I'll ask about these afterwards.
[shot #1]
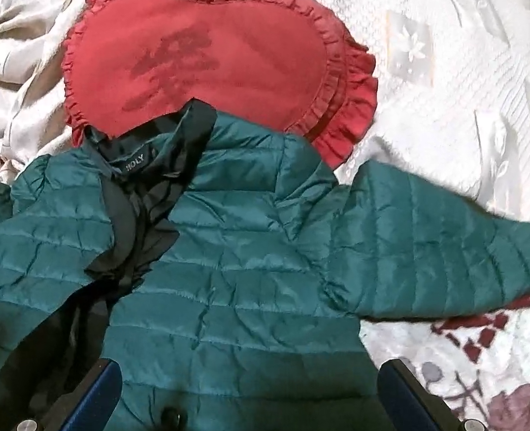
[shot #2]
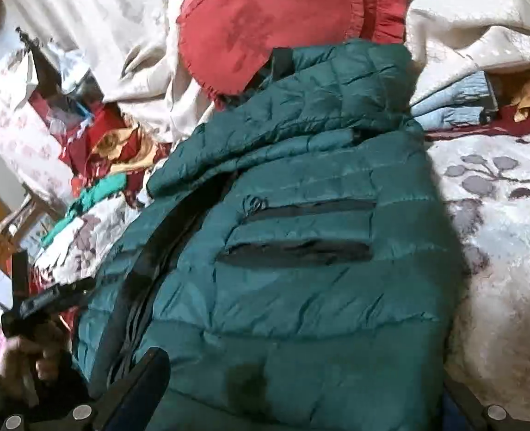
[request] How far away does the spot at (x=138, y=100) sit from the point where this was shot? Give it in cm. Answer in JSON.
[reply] {"answer_cm": 82.0}
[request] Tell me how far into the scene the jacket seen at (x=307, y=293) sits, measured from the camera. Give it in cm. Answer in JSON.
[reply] {"answer_cm": 13.9}
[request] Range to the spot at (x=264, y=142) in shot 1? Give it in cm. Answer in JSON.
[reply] {"answer_cm": 33.9}
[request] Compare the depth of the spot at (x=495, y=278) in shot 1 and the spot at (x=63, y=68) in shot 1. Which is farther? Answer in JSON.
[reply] {"answer": "spot at (x=63, y=68) in shot 1"}
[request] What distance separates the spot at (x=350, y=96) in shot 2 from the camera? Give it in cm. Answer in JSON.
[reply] {"answer_cm": 30.5}
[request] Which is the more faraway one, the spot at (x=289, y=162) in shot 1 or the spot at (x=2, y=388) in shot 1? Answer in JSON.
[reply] {"answer": "spot at (x=289, y=162) in shot 1"}
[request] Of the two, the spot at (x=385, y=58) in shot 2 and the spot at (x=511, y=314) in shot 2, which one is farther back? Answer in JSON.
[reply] {"answer": "spot at (x=385, y=58) in shot 2"}
